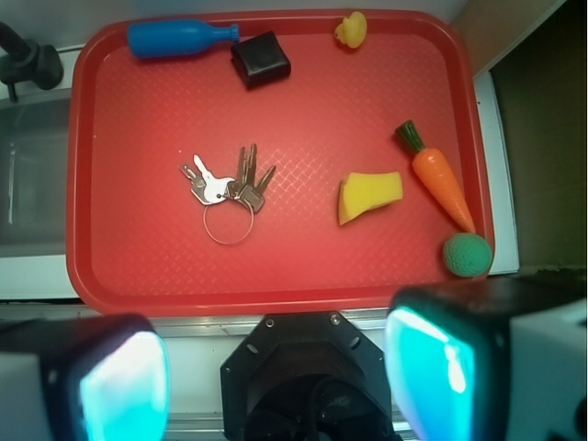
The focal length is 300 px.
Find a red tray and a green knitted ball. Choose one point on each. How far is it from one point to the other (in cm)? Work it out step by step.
Red tray: at (138, 267), depth ≈ 28.6 cm
Green knitted ball: at (468, 254), depth ≈ 26.0 cm
Offset in the image plane ≈ 30.2 cm
Depth offset = 28.6 − 26.0 = 2.6 cm
Straight-line distance = √(offset in the image plane² + depth offset²) = √(30.2² + 2.6²) = 30.3 cm
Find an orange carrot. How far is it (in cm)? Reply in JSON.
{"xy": [439, 182], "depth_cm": 27.6}
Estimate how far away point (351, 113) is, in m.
0.303
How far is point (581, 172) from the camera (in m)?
0.225
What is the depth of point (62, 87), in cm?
30.9
